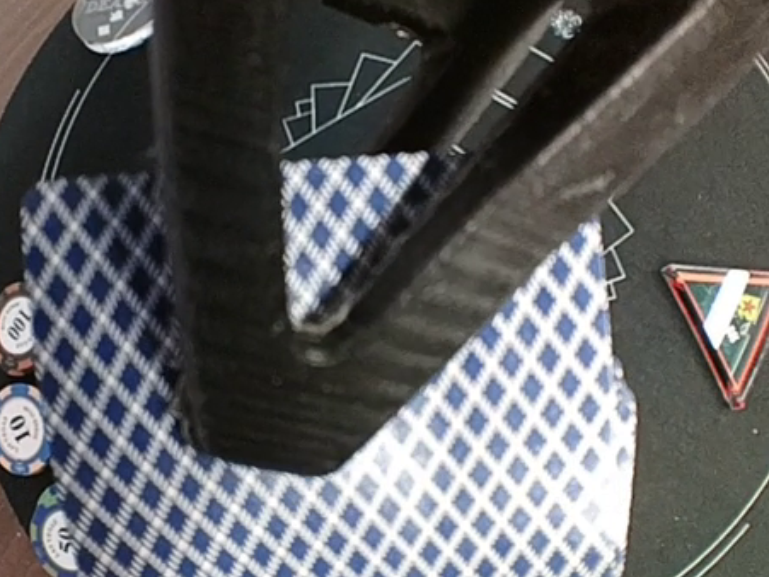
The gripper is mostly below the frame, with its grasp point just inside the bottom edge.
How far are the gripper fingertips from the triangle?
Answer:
around 0.204 m
